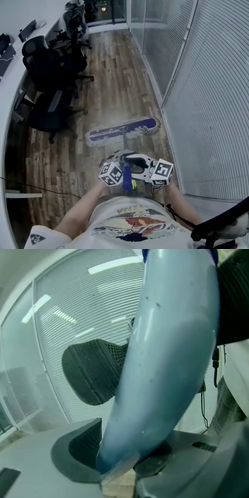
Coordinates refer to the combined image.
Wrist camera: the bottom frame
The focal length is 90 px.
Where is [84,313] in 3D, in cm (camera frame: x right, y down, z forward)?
(-30.3, -50.0, 57.4)

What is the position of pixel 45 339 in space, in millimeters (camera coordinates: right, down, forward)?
(-772, -361, 604)

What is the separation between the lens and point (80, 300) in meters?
0.543

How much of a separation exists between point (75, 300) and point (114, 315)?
0.395 m

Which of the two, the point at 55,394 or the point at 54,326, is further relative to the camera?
the point at 55,394

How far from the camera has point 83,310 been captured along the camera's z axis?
1.858ft

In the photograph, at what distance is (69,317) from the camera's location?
1.884 ft

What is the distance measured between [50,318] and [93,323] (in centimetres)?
47.6

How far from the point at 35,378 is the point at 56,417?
572mm

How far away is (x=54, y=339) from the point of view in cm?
61.2

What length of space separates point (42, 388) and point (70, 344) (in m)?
0.648

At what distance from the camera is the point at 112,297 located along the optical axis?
54.8 centimetres

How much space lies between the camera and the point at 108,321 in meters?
0.593

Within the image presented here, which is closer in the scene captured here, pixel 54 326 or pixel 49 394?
pixel 54 326

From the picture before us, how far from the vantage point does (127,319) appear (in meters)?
0.591

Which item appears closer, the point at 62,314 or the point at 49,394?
the point at 62,314

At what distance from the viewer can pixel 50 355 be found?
0.641m

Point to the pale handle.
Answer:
(163, 356)
